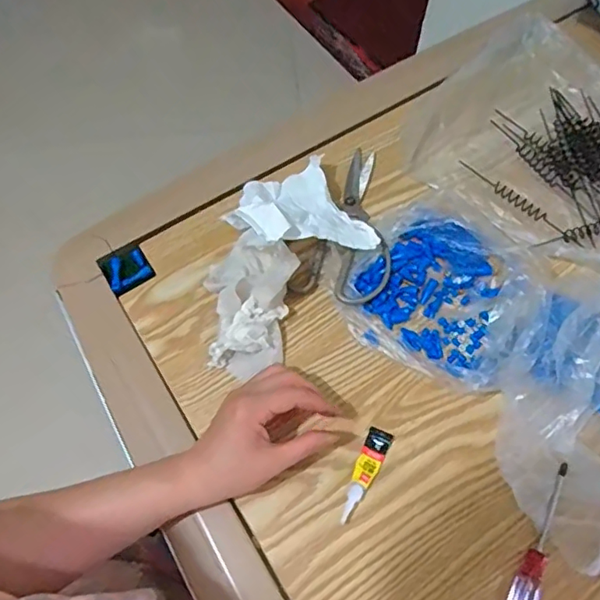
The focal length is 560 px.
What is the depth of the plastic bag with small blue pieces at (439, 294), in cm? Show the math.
Endpoints: (357, 255), (522, 330)
Real span: about 16.3 cm
Span in the image = sqrt((522 - 357)^2 + (330 - 255)^2) = 181 px
Distance from the camera = focal length * real span / span in the image = 560 * 16.3 / 181 = 50.4 cm
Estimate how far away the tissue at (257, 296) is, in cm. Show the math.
Endpoints: (258, 236), (234, 377)
Real span: about 12.4 cm
Span in the image = sqrt((258 - 234)^2 + (377 - 236)^2) = 143 px
Distance from the camera = focal length * real span / span in the image = 560 * 12.4 / 143 = 48.6 cm
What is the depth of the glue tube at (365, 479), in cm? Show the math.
Endpoints: (381, 429), (343, 524)
Real span: about 8.3 cm
Span in the image = sqrt((381 - 343)^2 + (524 - 429)^2) = 102 px
Distance from the camera = focal length * real span / span in the image = 560 * 8.3 / 102 = 45.6 cm
